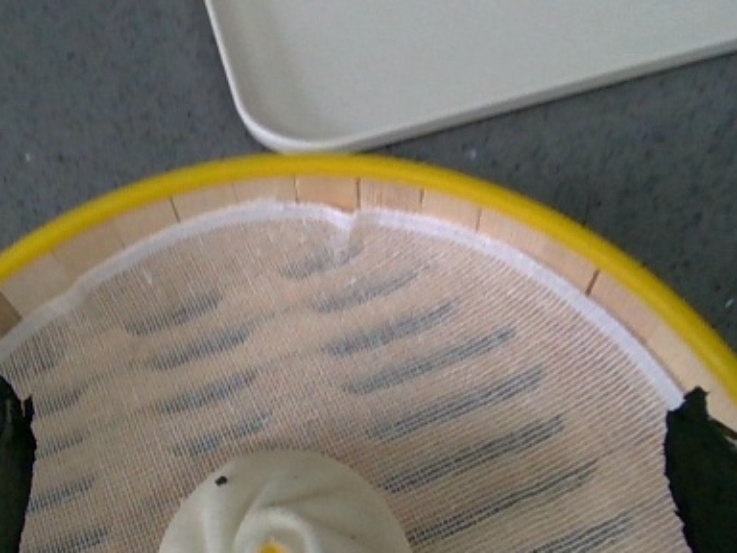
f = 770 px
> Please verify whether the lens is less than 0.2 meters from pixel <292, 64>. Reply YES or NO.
NO
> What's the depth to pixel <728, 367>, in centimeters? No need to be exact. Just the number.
17
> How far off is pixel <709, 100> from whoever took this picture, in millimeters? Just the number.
301
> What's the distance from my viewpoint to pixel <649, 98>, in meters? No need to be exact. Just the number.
0.30
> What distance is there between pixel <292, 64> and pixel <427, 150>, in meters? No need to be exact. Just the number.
0.07
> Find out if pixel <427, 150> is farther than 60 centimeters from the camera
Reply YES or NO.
NO
